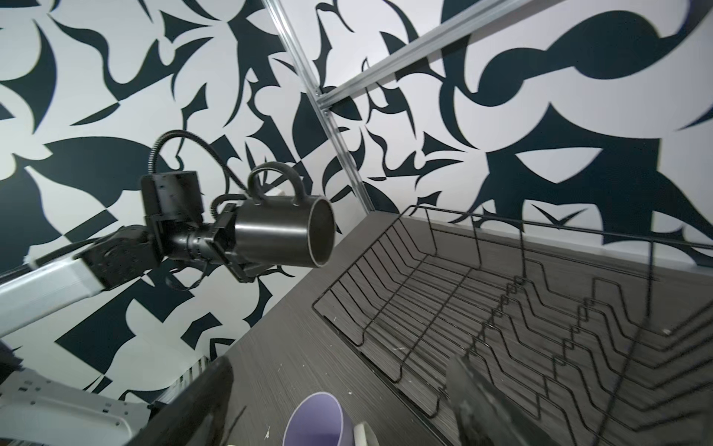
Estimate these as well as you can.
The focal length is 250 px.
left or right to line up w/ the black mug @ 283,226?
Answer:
left
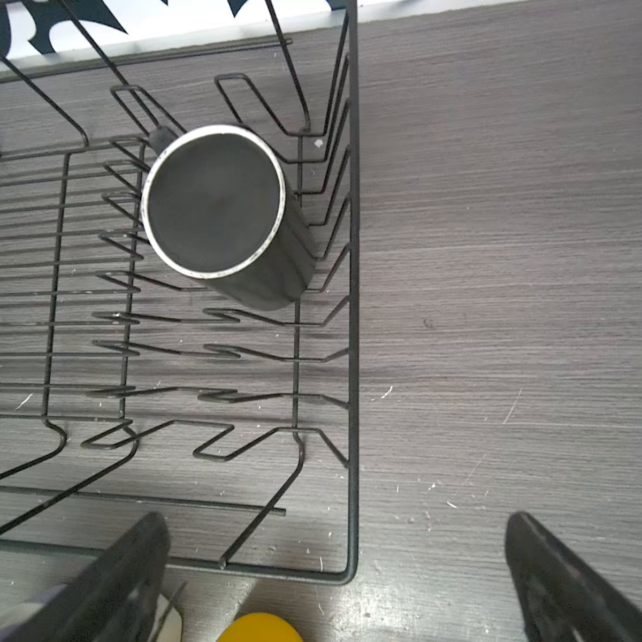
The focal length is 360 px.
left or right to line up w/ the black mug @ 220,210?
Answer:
left
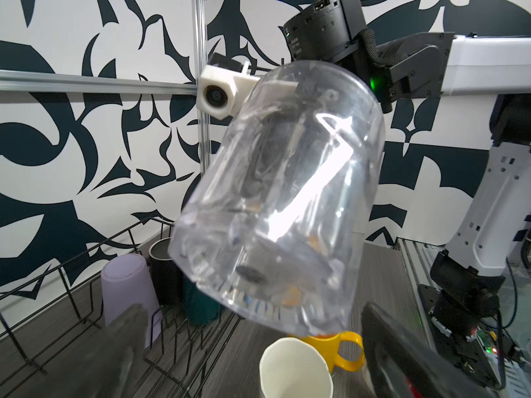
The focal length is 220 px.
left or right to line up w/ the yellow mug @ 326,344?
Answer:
right
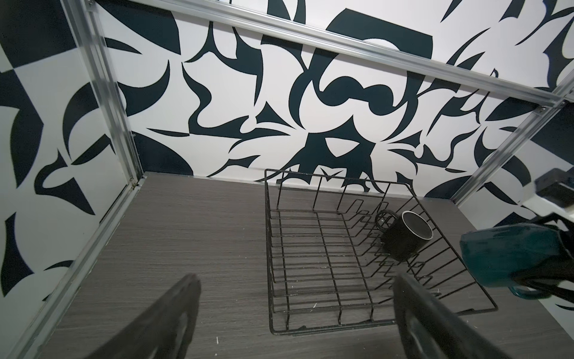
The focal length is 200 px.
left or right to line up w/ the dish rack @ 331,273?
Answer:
right
